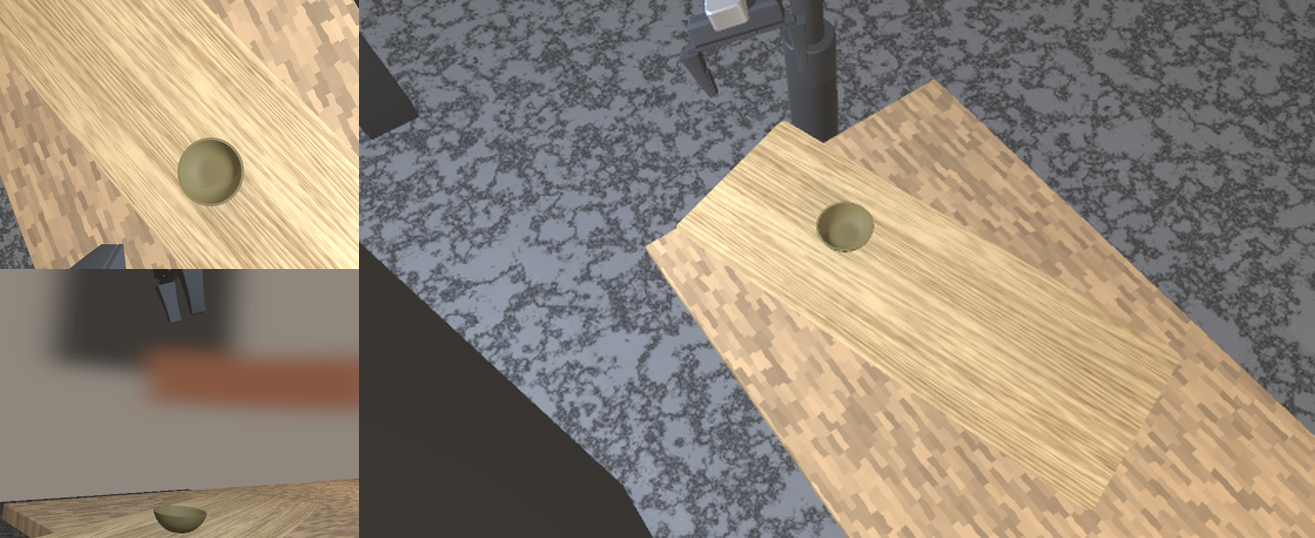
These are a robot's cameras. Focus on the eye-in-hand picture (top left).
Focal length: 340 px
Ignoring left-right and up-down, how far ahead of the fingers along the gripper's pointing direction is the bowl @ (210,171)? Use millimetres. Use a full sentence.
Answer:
Moving straight along its axis, the tool tip reaches the level of the bowl @ (210,171) after 297 mm.
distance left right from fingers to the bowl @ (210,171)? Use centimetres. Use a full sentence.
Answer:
I need to move sideways to line up with the bowl @ (210,171), and the move is 3.6 cm left.
